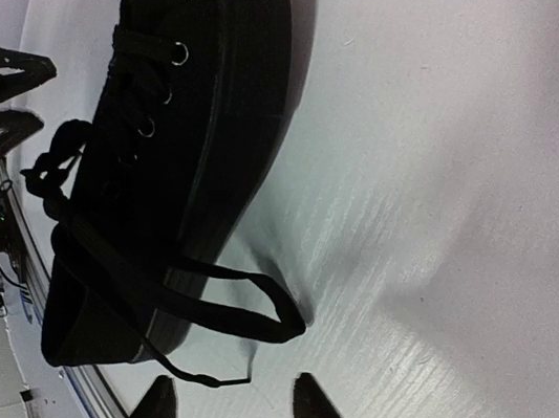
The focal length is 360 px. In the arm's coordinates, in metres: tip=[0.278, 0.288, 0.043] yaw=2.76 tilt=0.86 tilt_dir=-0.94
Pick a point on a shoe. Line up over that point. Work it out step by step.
Shoe: at (181, 139)
Spot straight below the gripper: (332, 335)
Gap right in the image: about -0.041 m
Gap up in the image: about 0.073 m
Image right, in the arm's axes = (cos(yaw), sin(yaw)) = (cos(2.76), sin(2.76)) = (-0.928, 0.372)
Image up, in the arm's axes = (-sin(yaw), cos(yaw)) = (-0.372, -0.928)
Move = gap right * image right + gap up * image up = -0.041 * (-0.928, 0.372) + 0.073 * (-0.372, -0.928) = (0.011, -0.083) m
Target = tip + move = (0.278, 0.288) + (0.011, -0.083) = (0.289, 0.205) m
Length of the move = sqrt(0.011^2 + (-0.083)^2) = 0.084 m
Lined up before the move (within 0.02 m)? 0.084 >= 0.02, so no
